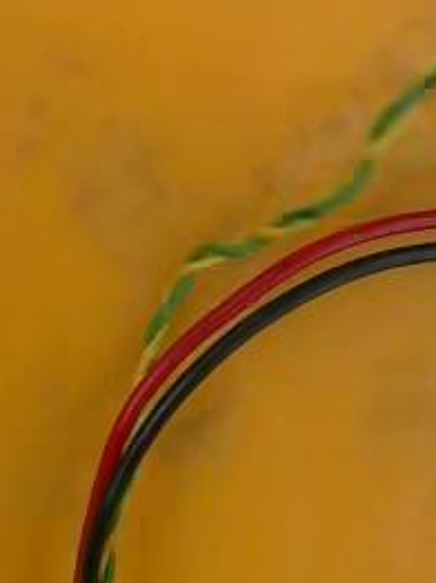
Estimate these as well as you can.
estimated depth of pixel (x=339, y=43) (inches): 3.6
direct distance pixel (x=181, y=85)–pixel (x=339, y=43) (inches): 0.6
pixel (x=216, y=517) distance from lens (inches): 4.1
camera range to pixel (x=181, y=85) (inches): 3.6
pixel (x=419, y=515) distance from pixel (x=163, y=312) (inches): 1.6
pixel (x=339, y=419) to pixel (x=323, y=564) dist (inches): 0.7
